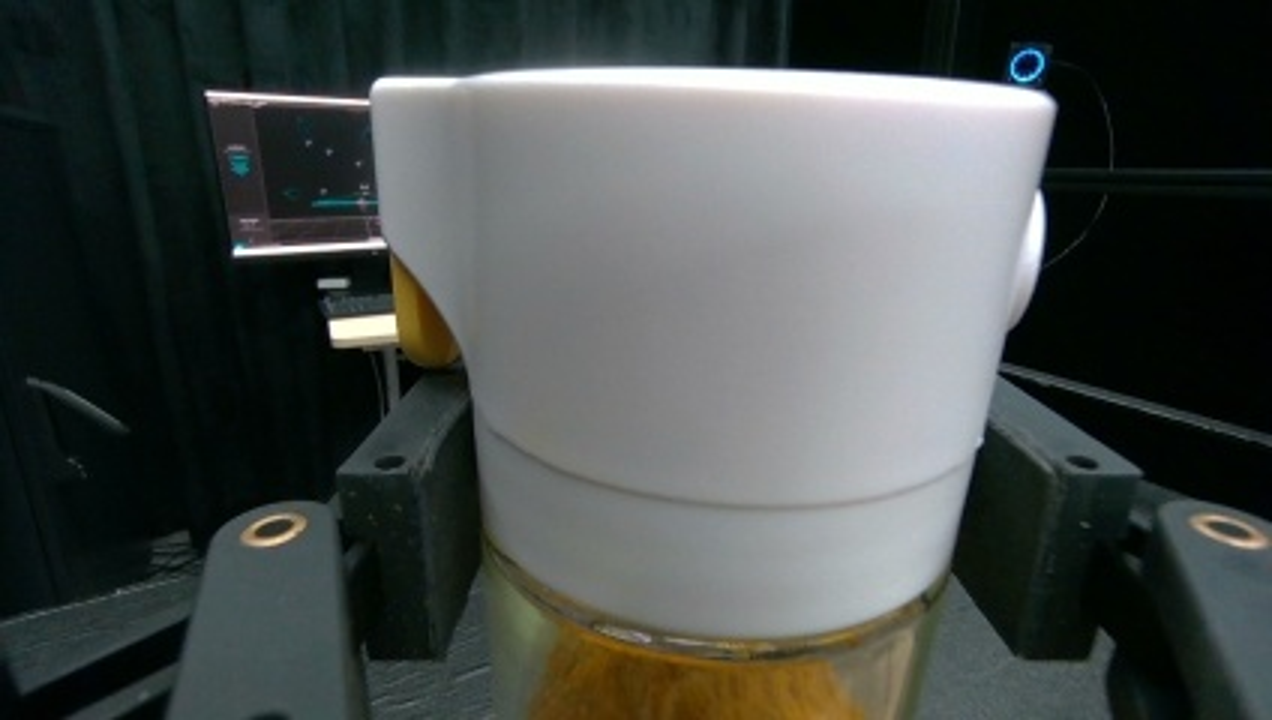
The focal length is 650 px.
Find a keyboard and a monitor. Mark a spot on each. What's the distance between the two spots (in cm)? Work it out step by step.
Keyboard: at (343, 307), depth ≈ 138.4 cm
Monitor: at (292, 139), depth ≈ 140.3 cm
Difference across the image ≈ 38.6 cm
Depth difference = 140.3 - 138.4 = 1.9 cm
Total distance = sqrt(difference across the image^2 + depth difference^2) = sqrt(38.6^2 + 1.9^2) = 38.6 cm
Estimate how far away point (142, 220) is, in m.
1.468
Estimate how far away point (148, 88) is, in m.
1.445
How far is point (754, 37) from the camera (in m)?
1.842
